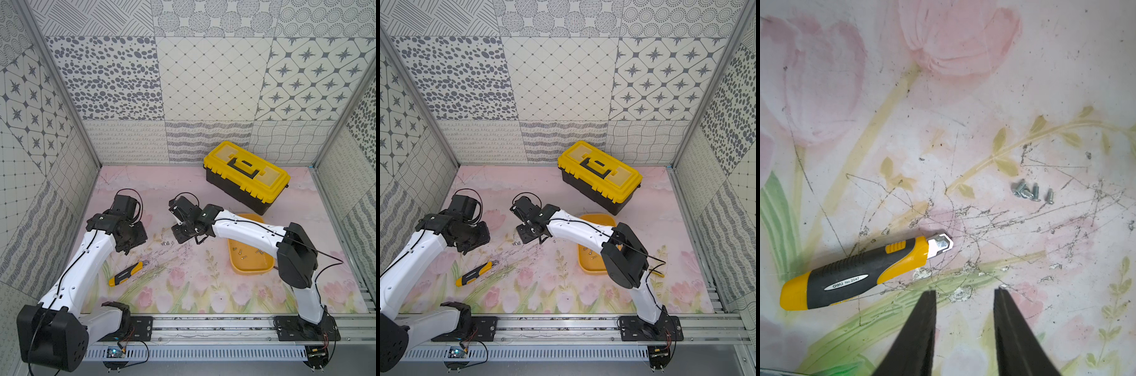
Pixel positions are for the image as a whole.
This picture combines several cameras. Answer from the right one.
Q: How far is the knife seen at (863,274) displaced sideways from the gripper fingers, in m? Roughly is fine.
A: It's 0.09 m to the left.
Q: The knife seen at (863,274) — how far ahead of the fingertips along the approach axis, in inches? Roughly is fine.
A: 3 in more.
